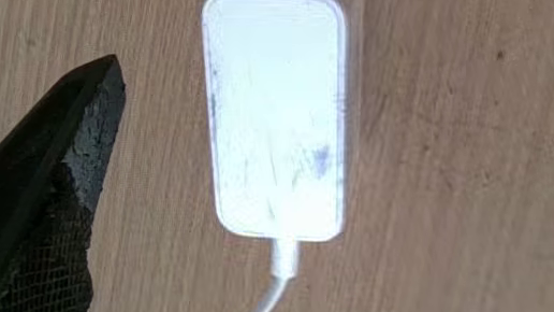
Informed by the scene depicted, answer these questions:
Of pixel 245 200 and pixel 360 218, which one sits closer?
pixel 245 200

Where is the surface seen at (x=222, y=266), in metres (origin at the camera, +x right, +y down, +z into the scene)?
(-0.017, 0.034, 0.224)

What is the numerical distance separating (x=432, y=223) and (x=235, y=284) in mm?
65

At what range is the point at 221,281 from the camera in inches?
8.85

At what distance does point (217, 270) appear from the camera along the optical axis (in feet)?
0.74

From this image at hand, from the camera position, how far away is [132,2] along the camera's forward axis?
0.22m

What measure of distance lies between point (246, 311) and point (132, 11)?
0.10 m

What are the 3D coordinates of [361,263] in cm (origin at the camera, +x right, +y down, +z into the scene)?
(2.6, 3.3, 21.4)

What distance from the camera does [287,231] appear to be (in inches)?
6.54

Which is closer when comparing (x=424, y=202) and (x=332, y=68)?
(x=332, y=68)

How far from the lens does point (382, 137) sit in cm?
20.7

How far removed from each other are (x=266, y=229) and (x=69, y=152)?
77 mm

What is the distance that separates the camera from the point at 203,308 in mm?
228

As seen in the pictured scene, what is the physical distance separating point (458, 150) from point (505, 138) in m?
0.01

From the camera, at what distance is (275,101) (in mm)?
151

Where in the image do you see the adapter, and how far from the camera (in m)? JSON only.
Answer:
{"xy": [278, 115], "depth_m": 0.153}

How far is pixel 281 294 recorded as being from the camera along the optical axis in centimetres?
22.1
